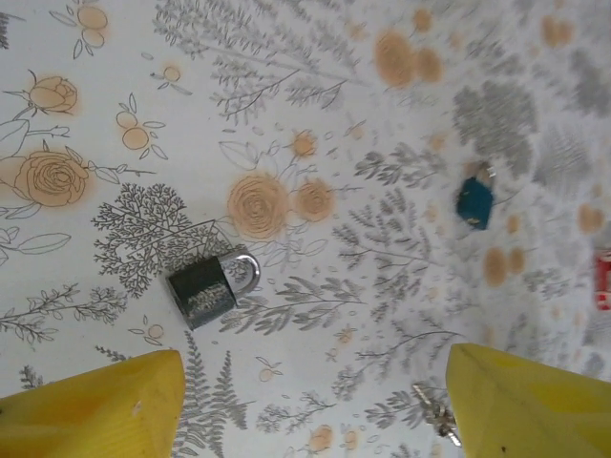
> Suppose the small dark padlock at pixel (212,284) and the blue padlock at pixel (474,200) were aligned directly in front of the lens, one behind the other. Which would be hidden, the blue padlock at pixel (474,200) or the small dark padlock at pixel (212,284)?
the blue padlock
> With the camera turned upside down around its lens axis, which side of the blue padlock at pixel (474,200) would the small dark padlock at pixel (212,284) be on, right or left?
right
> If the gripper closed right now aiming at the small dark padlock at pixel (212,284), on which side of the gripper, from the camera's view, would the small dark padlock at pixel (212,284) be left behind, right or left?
left
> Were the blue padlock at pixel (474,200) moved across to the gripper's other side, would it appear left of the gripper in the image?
yes
